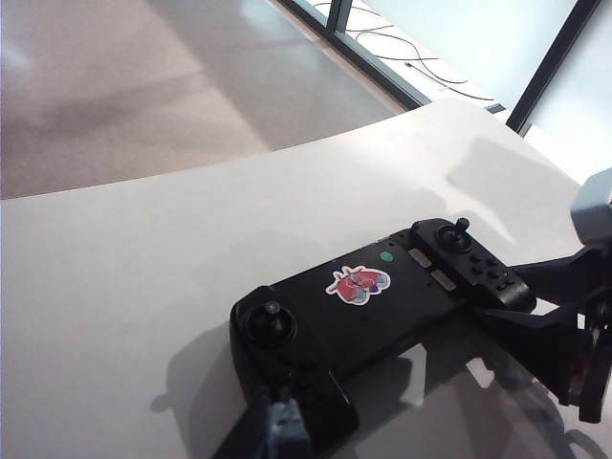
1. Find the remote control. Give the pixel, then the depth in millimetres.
<383, 287>, 320mm
